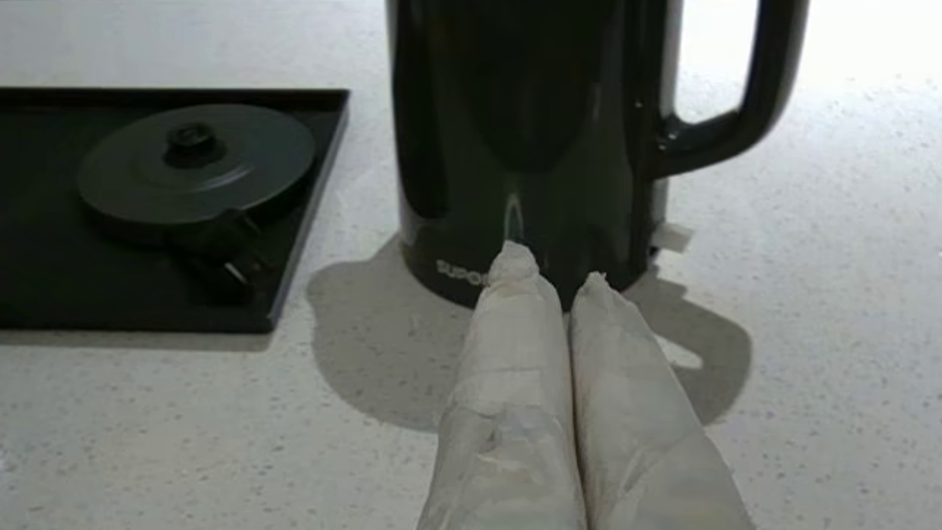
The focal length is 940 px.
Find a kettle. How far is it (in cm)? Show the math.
Position in the image: (552, 55)
Opposite edges: (390, 76), (795, 76)
Apparent size = 795 - 390 = 405 px
Actual size ≈ 17.3 cm
Depth = focal length * actual size / apparent size = 940 * 17.3 / 405 = 40.2 cm
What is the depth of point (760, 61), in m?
0.380
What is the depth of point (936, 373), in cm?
43.1
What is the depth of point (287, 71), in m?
0.679
